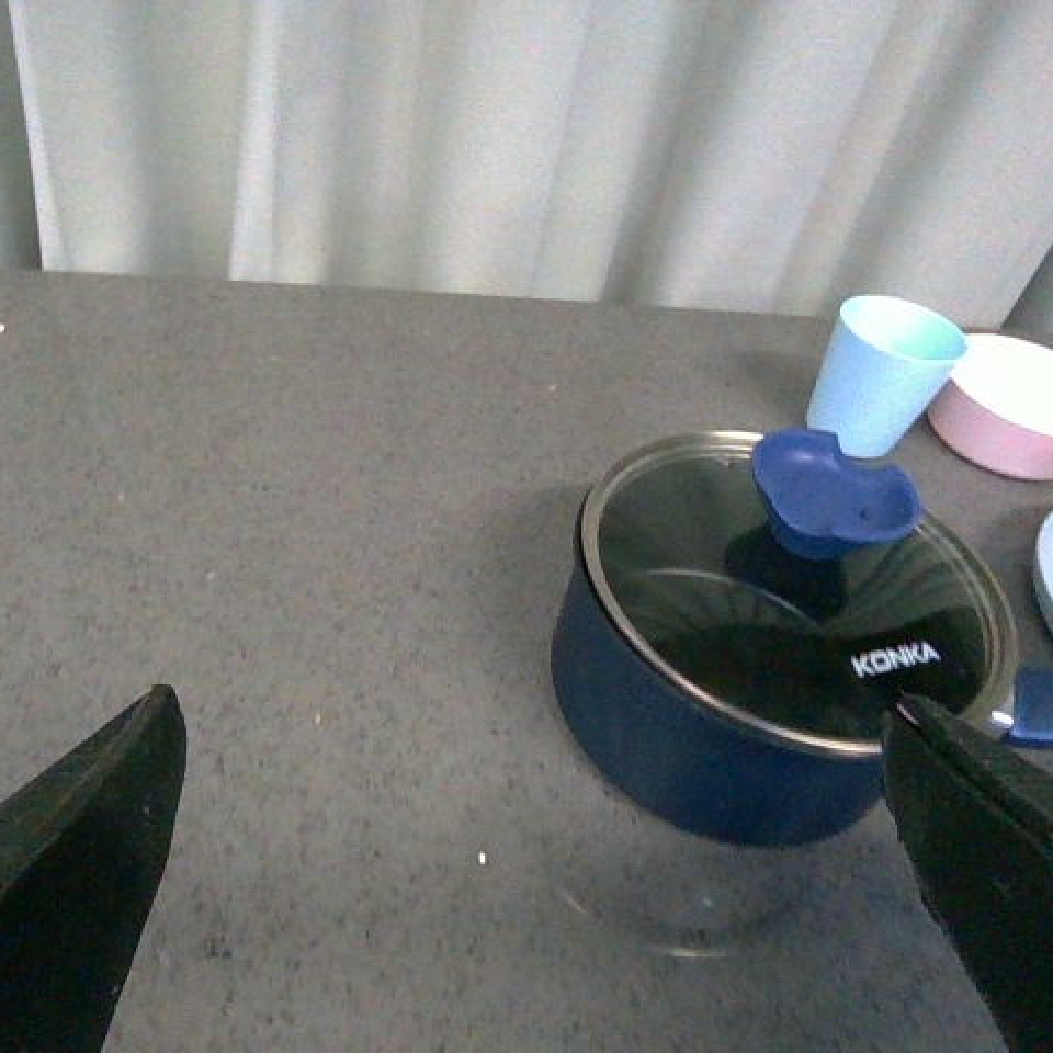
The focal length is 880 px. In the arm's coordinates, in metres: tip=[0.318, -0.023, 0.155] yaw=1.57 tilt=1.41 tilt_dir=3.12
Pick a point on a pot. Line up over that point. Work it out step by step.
Pot: pixel (722, 707)
Spot straight below the gripper: below the picture
Gap right in the picture ≈ 0.103 m
Gap up in the picture ≈ 0.127 m
Picture right, in the arm's axes = (cos(yaw), sin(yaw)) = (cos(1.57), sin(1.57)) = (0.001, 1.000)
Picture up, in the arm's axes = (-sin(yaw), cos(yaw)) = (-1.000, 0.001)
Move = gap right * picture right + gap up * picture up = 0.103 * (0.001, 1.000) + 0.127 * (-1.000, 0.001) = (-0.127, 0.103) m
Target = tip + move = (0.318, -0.023) + (-0.127, 0.103) = (0.191, 0.080) m
Length of the move = sqrt((-0.127)^2 + 0.103^2) = 0.164 m
Lined up to begin with (within 0.02 m)? 0.164 >= 0.02, so no
